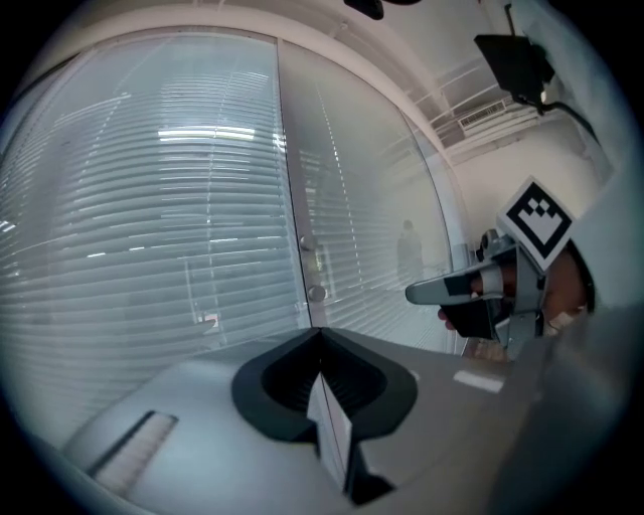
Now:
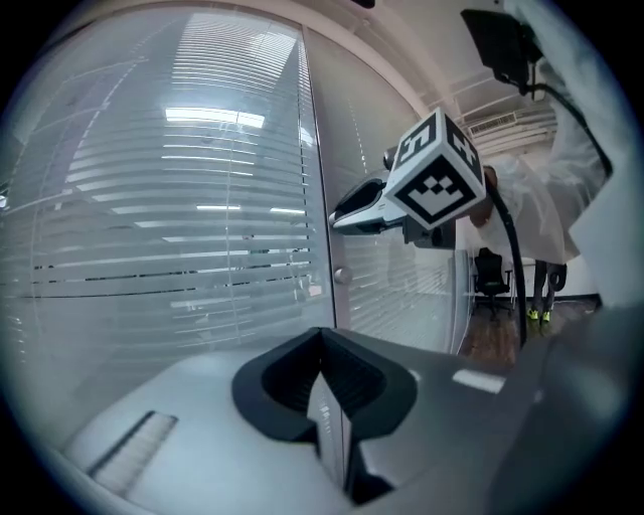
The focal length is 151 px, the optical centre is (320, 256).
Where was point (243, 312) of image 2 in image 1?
[227, 317]
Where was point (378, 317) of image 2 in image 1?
[364, 317]
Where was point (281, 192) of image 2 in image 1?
[257, 205]
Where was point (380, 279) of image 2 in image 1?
[364, 280]
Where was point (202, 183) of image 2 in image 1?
[185, 204]
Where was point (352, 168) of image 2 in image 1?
[332, 172]
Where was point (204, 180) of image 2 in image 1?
[187, 201]
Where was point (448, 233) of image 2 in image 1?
moved
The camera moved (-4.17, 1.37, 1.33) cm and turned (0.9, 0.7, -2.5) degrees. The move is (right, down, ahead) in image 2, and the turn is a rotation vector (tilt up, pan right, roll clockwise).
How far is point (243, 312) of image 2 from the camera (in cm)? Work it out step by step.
In image 1: (227, 317)
Lens distortion: too large to triangulate
Estimated depth: about 17.6 cm
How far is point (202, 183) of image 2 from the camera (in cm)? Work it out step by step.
In image 1: (185, 204)
Lens distortion: too large to triangulate
Estimated depth: about 15.7 cm
